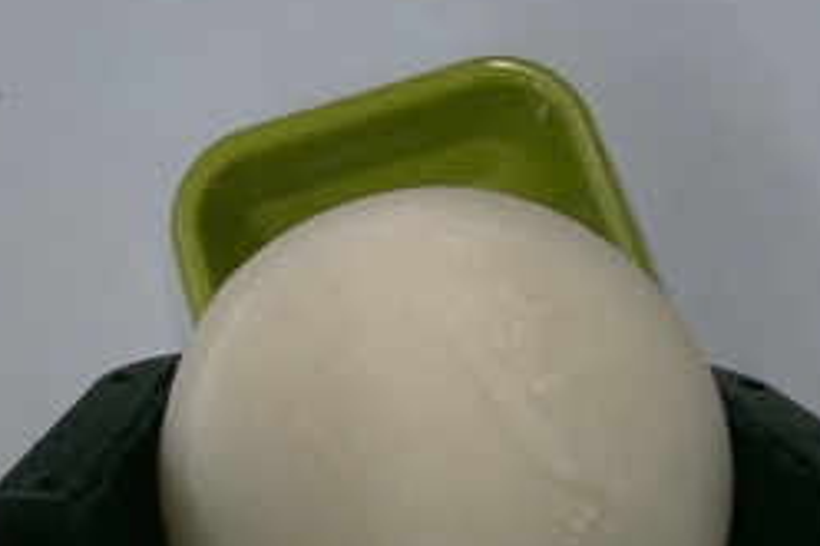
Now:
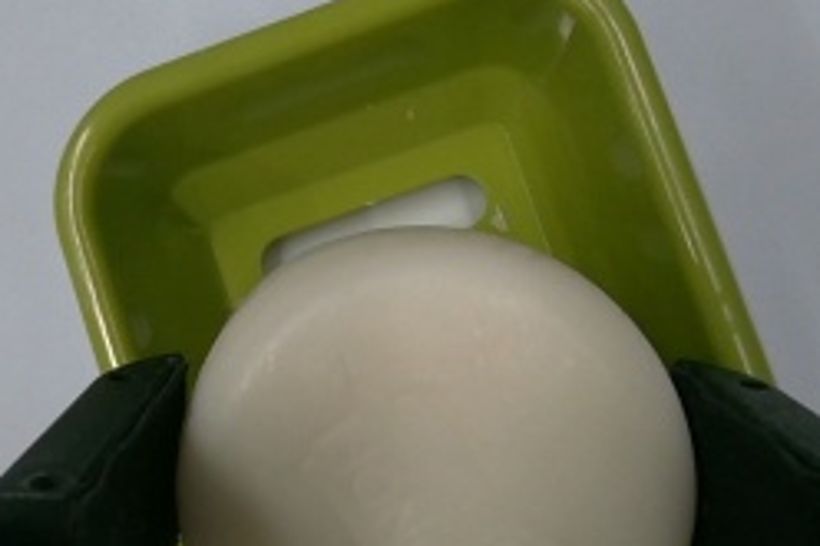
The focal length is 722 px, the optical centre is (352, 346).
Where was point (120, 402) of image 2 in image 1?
on the gripper
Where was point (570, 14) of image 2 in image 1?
[545, 104]
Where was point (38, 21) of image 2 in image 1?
[139, 91]
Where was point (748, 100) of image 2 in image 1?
[679, 170]
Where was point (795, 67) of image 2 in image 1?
[713, 147]
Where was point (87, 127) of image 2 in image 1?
[197, 168]
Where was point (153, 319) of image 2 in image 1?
hidden
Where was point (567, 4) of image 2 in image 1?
[542, 97]
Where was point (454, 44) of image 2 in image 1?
[461, 121]
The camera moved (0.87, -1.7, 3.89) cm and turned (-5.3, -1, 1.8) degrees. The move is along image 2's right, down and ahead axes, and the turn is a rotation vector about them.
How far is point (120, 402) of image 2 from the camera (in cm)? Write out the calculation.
Match in image 1: it moves with the camera, so can't triangulate
Estimated depth ~ 8.1 cm
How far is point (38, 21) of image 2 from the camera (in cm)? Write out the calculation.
Match in image 1: (139, 91)
Lens distortion: small
Corrected for the turn = (139, 91) rotated by (5.3, 1, -1.8) degrees = (136, 22)
Disparity in x = 136 - 38 = 98 px
Pixels from centre = 136 - 352 = -216 px
Depth = (focal length * move right - pixels from centre * move ahead) / disparity = (722 * 0.87 - (-216) * 3.89) / 98 = (628.14 - (-840.24)) / 98 = 1468.38 / 98 = 15.0 cm
